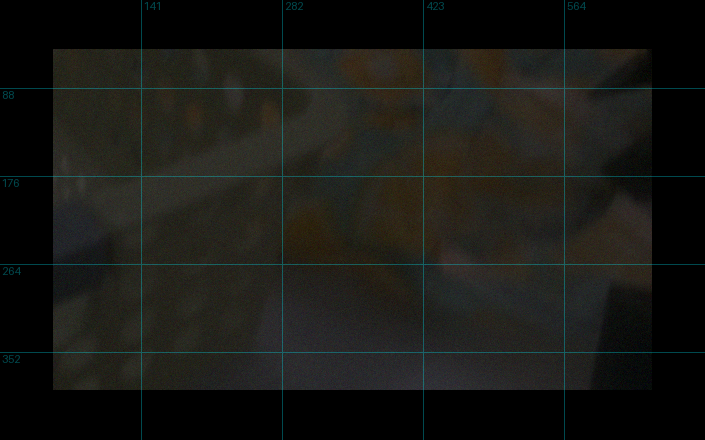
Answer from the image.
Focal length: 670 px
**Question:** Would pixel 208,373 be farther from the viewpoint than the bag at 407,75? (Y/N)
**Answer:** N

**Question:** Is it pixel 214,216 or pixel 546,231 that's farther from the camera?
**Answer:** pixel 546,231

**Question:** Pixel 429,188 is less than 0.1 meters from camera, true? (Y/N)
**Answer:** N

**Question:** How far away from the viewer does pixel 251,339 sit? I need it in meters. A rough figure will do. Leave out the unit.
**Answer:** 0.19

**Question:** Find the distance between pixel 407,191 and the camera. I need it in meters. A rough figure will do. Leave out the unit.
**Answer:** 0.21

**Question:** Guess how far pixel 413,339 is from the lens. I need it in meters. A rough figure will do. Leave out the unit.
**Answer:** 0.22

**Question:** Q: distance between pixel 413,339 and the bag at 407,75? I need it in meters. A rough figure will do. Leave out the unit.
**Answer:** 0.16

